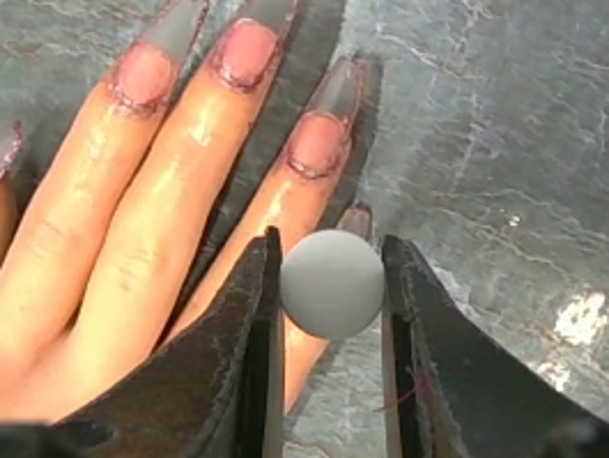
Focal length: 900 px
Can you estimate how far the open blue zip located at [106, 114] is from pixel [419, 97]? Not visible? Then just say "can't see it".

can't see it

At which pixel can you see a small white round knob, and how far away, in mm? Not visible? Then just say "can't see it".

[334, 286], 138 millimeters

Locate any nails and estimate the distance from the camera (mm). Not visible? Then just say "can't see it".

[240, 54], 160 millimeters

